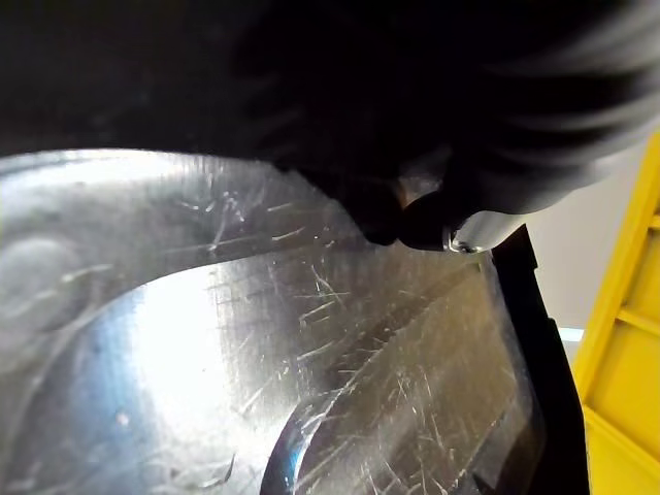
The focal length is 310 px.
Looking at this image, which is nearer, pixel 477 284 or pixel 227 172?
pixel 227 172

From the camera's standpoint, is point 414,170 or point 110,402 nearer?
point 110,402

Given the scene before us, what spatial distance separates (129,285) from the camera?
0.07 m

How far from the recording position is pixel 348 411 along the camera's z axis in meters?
0.09

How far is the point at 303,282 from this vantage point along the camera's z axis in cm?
8.8

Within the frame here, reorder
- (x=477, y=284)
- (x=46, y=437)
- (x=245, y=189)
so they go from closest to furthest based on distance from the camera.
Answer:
(x=46, y=437), (x=245, y=189), (x=477, y=284)

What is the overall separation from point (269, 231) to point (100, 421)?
53mm

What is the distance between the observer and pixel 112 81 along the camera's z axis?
0.06 metres

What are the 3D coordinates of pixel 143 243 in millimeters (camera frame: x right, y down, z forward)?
(-42, -3, 69)

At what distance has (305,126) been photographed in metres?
0.09

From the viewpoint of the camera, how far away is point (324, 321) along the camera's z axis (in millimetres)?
91

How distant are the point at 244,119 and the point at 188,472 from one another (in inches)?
3.25

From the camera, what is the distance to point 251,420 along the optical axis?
0.250 feet

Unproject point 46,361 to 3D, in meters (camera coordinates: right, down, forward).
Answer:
(-0.056, 0.020, 0.060)

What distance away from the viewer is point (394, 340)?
0.11 m

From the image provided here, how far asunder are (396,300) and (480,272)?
0.202ft

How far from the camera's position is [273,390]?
0.08 m

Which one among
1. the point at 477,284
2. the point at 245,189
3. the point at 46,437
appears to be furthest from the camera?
the point at 477,284

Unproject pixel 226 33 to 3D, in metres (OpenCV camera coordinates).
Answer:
(-0.022, -0.045, 0.064)

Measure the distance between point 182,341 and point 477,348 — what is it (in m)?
0.12

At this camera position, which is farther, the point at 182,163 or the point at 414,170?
the point at 414,170

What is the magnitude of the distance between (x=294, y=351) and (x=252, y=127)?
59mm

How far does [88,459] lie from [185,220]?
5.1 centimetres
